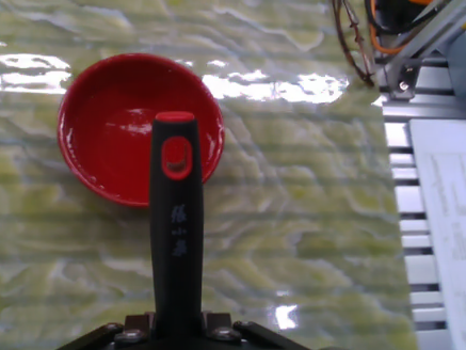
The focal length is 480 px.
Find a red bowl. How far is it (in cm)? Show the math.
Pixel: (135, 85)
Edges: (64, 158), (211, 96)
Span in the image = sqrt((211 - 64)^2 + (158 - 96)^2) = 160 px
Physical span ≈ 16.1 cm
Depth = focal length * physical span / span in the image = 480 * 16.1 / 160 = 48.3 cm
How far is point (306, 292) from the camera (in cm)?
50.3
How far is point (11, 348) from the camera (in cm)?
43.9
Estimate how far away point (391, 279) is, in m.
0.524
